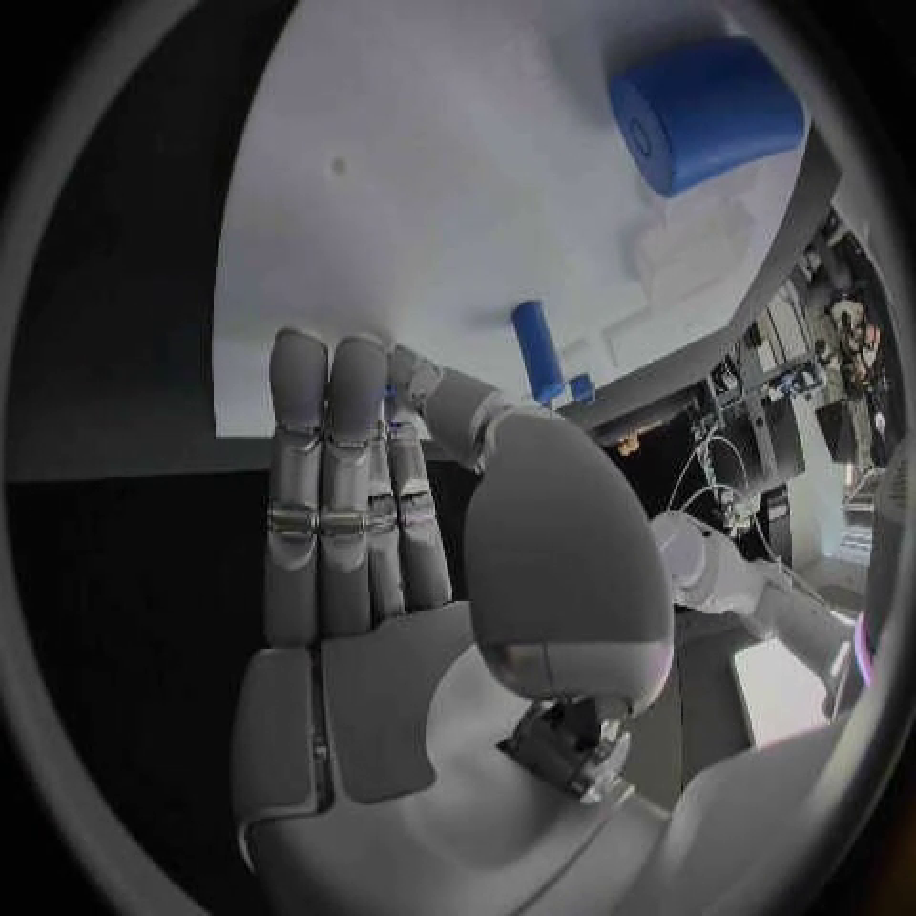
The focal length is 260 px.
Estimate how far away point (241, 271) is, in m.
0.064
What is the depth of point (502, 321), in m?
0.140
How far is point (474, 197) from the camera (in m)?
0.071
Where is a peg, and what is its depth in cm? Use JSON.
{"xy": [541, 350], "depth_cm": 10.6}
